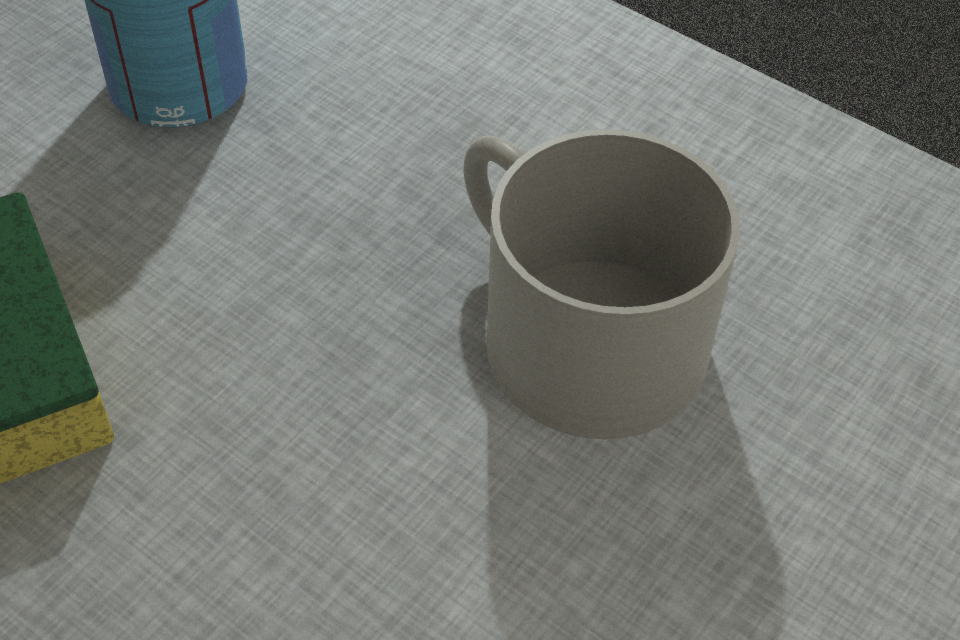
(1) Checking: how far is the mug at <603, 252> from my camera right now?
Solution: 23.1 inches
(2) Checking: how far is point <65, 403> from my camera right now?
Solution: 19.8 inches
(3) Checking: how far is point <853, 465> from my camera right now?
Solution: 21.1 inches
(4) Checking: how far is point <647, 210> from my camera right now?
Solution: 22.0 inches
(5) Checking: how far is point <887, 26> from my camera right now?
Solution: 83.3 inches
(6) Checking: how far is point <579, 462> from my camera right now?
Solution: 21.0 inches
